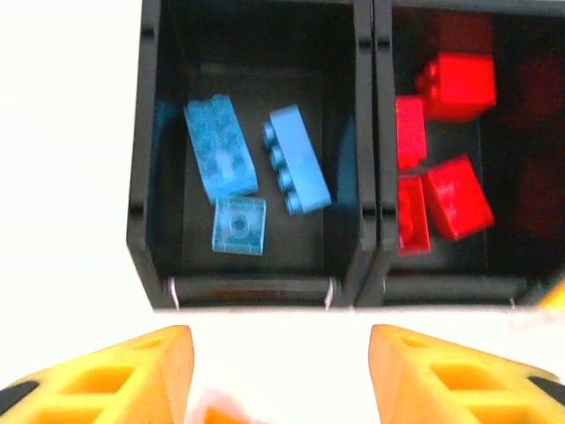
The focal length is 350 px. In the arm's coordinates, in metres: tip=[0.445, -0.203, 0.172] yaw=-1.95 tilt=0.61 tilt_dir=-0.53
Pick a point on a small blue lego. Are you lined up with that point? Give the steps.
Small blue lego: pixel (240, 215)
Going straight down, the gripper lands at: (259, 301)
Offset right in the picture: about -0.013 m
Offset up in the picture: about 0.053 m
Picture right, in the arm's axes = (cos(yaw), sin(yaw)) = (cos(-1.95), sin(-1.95)) = (-0.370, -0.929)
Picture up, in the arm's axes = (-sin(yaw), cos(yaw)) = (0.929, -0.370)
Move = offset right * picture right + offset up * picture up = -0.013 * (-0.370, -0.929) + 0.053 * (0.929, -0.370) = (0.054, -0.008) m
New position = tip + move = (0.445, -0.203) + (0.054, -0.008) = (0.499, -0.211) m
Length of the move = sqrt(0.054^2 + (-0.008)^2) = 0.055 m
Lined up (within 0.02 m)? 0.055 >= 0.02, so no
